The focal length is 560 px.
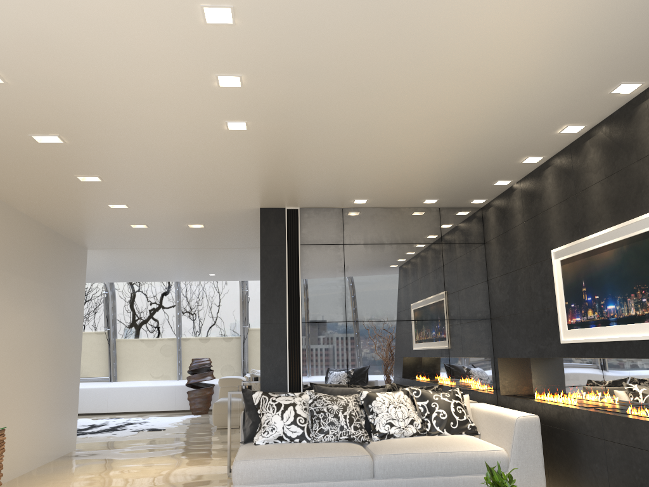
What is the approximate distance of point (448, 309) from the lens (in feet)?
20.9

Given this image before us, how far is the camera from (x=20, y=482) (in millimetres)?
5923

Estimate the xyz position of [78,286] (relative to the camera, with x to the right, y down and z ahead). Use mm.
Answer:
(-3570, 622, 8170)

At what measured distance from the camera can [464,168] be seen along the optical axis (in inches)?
206

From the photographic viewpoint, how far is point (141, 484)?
5.66 meters

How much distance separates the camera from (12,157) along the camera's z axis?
465 centimetres

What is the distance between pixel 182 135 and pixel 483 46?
7.52 ft

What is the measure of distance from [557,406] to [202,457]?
173 inches

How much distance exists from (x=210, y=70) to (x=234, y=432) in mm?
4066

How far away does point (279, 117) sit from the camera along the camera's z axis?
4001 mm

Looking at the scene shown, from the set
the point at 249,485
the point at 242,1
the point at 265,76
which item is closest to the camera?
the point at 242,1

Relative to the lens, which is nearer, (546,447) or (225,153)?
(225,153)

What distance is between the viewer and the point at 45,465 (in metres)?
6.87

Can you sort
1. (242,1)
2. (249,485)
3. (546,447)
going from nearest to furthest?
(242,1) → (249,485) → (546,447)

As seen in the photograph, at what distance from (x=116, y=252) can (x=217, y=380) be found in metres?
5.69

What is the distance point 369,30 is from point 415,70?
1.75 feet

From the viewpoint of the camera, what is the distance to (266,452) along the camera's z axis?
15.5ft

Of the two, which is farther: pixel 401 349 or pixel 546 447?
pixel 401 349

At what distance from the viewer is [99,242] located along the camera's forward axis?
8.09 m

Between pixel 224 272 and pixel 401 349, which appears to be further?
pixel 224 272

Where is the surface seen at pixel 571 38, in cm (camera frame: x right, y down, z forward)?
(135, -112, 307)

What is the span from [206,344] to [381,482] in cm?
968

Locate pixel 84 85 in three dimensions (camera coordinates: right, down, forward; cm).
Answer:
(-148, -97, 346)
